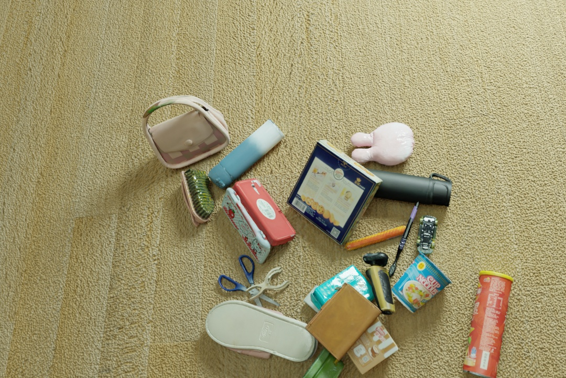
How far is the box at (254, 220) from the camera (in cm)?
120.0
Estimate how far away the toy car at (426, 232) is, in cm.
111.9
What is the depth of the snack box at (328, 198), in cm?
114.3
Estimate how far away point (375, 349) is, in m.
0.992
